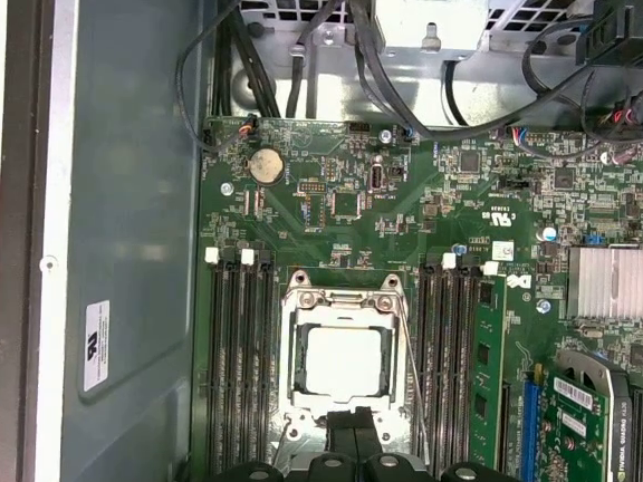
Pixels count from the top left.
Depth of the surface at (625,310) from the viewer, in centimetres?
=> ~25.5 centimetres
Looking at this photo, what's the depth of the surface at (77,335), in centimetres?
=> ~14.4 centimetres
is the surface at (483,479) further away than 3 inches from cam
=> Yes
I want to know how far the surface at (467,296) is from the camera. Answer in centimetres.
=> ~26.1 centimetres
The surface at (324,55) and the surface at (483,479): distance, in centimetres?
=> ~25.6 centimetres
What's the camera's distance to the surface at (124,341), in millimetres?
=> ~180 millimetres
